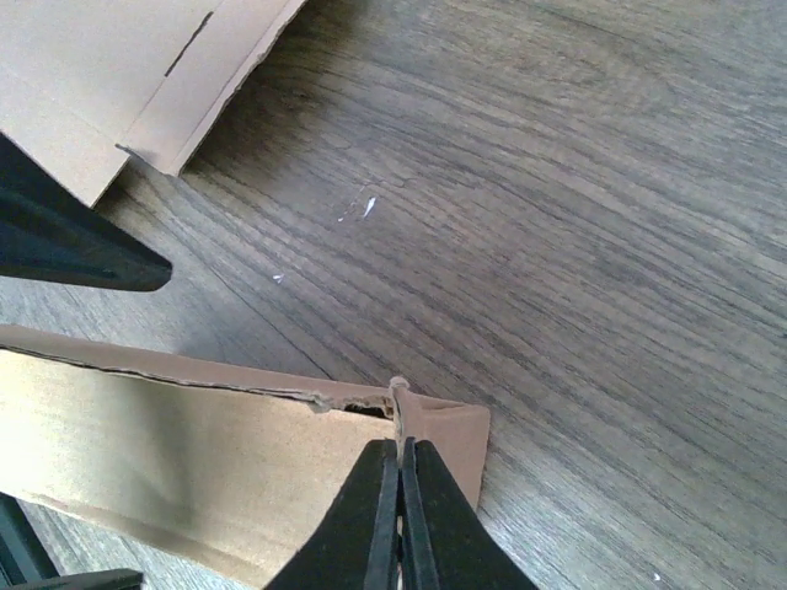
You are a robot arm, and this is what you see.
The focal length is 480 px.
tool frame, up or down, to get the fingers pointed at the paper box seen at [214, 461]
down
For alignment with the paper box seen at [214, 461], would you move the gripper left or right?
left
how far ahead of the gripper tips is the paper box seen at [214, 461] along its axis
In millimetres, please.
31
